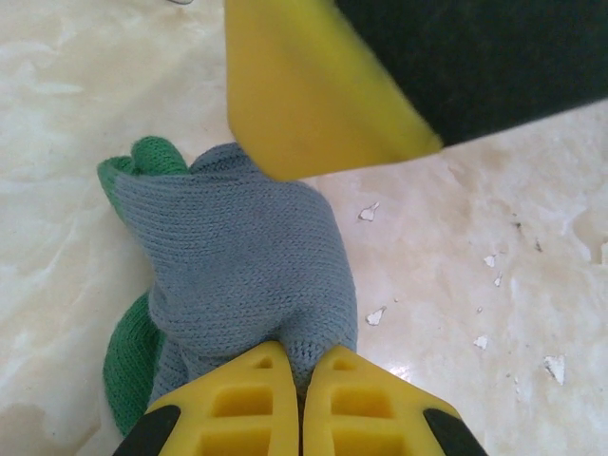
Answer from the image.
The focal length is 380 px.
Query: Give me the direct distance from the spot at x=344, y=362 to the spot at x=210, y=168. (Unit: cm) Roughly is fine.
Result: roughly 6 cm
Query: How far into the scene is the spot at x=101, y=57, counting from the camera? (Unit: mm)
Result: roughly 174 mm
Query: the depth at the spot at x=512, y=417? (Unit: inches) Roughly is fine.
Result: roughly 6 in
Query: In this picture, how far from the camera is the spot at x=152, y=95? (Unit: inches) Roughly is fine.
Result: roughly 7 in
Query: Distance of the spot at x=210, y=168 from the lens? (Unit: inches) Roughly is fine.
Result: roughly 4 in
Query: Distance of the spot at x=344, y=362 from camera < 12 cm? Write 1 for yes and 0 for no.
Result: 1
